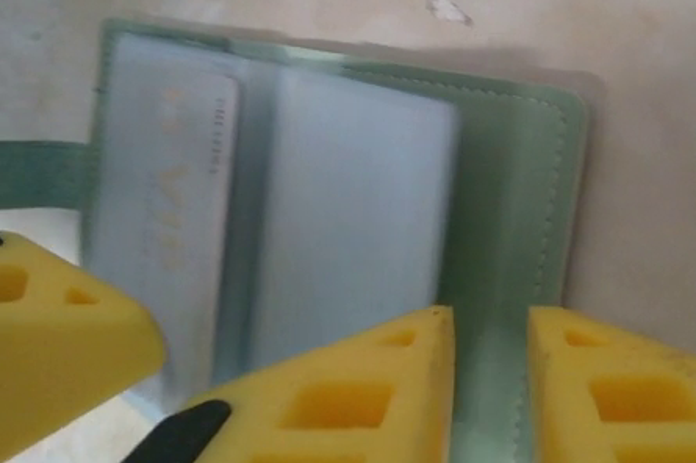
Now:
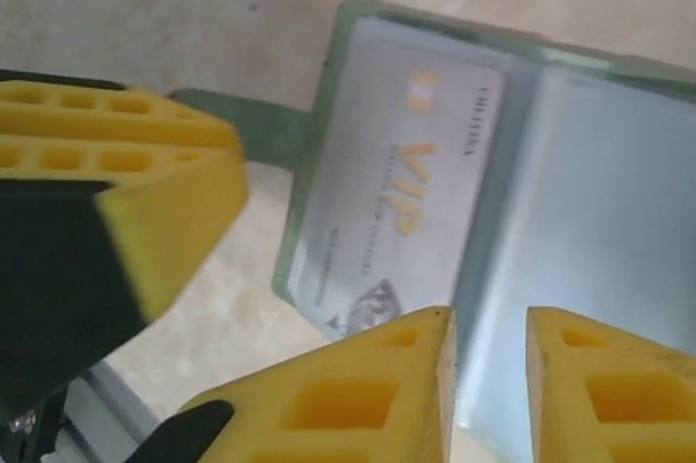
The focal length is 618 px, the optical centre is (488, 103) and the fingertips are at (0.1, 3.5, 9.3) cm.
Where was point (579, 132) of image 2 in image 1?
[313, 135]
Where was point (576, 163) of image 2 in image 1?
[312, 170]
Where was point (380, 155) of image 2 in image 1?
[141, 184]
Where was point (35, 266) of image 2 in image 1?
out of view
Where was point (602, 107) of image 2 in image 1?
[332, 105]
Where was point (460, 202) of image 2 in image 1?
[211, 226]
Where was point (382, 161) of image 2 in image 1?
[143, 191]
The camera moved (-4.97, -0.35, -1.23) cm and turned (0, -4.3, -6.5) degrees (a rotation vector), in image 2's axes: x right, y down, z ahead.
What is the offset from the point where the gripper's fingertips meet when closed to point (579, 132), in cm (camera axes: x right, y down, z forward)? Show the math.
In image 1: (313, 135)
Lens distortion: small
With the camera's turn undone = (313, 135) rotated by (0, 4.3, 6.5) degrees = (360, 117)
Parallax in x = 360 - 579 = -219 px
Pixels from centre = 360 - 488 = -128 px
Depth = (focal length · move right - pixels from centre · move ahead) / parallax = (618 · (-4.97) - (-128) · (-1.23)) / (-219) = (-3071.46 - 157.44) / (-219) = -3228.9 / (-219) = 14.7 cm
Right of the camera = (x - centre x) · depth / focal length = (579 - 488) · 14.7 / 618 = 2.2 cm
Down from the camera = (y - centre y) · depth / focal length = (132 - 103) · 14.7 / 618 = 0.7 cm
From the fingertips = (right, down, depth) - fingertips = (2.2, 0.7, 14.7) - (0.1, 3.5, 9.3) = (2.1, -2.8, 5.4) cm
Between the fingers? no
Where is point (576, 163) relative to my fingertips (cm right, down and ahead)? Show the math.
In image 1: (312, 170)
Lens distortion: small
With the camera's turn undone = (312, 170) rotated by (0, 4.3, 6.5) degrees = (355, 151)
Parallax in x = 355 - 576 = -221 px
Pixels from centre = 355 - 488 = -133 px
Depth = (focal length · move right - pixels from centre · move ahead) / parallax = (618 · (-4.97) - (-133) · (-1.23)) / (-221) = (-3071.46 - 163.59) / (-221) = -3235.05 / (-221) = 14.6 cm
Right of the camera = (x - centre x) · depth / focal length = (576 - 488) · 14.6 / 618 = 2.1 cm
Down from the camera = (y - centre y) · depth / focal length = (163 - 103) · 14.6 / 618 = 1.4 cm
From the fingertips = (right, down, depth) - fingertips = (2.1, 1.4, 14.6) - (0.1, 3.5, 9.3) = (2.0, -2.1, 5.3) cm
Between the fingers? no
